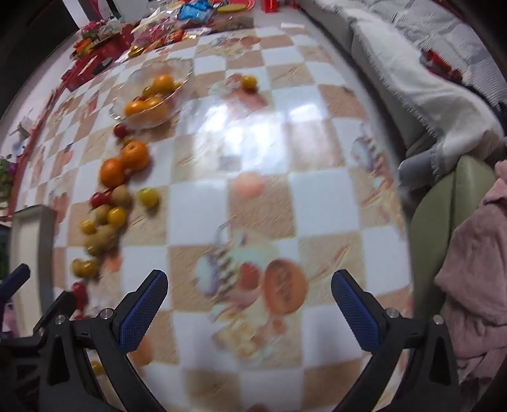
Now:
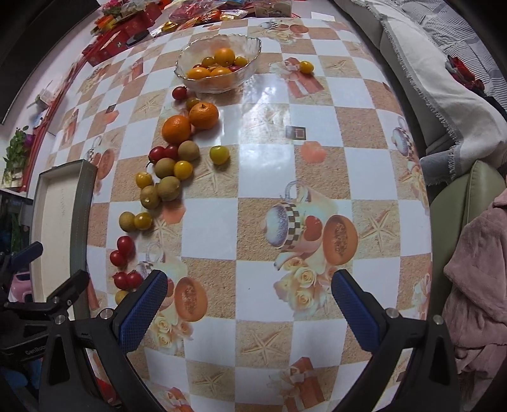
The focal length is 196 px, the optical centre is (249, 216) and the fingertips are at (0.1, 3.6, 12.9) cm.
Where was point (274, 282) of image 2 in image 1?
[211, 334]
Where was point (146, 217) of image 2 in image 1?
[91, 265]
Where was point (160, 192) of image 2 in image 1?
[98, 242]
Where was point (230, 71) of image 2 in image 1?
[162, 101]
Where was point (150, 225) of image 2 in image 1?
[95, 273]
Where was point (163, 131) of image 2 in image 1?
[101, 176]
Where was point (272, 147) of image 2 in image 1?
[203, 183]
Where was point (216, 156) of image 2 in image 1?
[144, 201]
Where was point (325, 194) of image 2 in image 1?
[264, 234]
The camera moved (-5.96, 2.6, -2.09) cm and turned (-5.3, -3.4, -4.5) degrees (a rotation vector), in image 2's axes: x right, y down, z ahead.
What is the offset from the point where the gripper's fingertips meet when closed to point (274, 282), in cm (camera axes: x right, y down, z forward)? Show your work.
In image 1: (211, 334)
Lens distortion: too large to triangulate
Depth ≈ 19.3 cm
Right of the camera ≈ 2.6 cm
Down from the camera ≈ 6.9 cm
Offset = (right, down, depth) − fingertips = (2.6, 6.9, 19.3) − (0.1, 3.6, 12.9) = (2.5, 3.3, 6.4) cm
Between the fingers? no
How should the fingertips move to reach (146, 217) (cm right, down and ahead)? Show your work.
In image 1: (91, 265)
Lens distortion: too large to triangulate
Depth ≈ 20.5 cm
Right of the camera ≈ -11.9 cm
Down from the camera ≈ 0.1 cm
Offset = (right, down, depth) − fingertips = (-11.9, 0.1, 20.5) − (0.1, 3.6, 12.9) = (-12.0, -3.5, 7.6) cm
Between the fingers? no
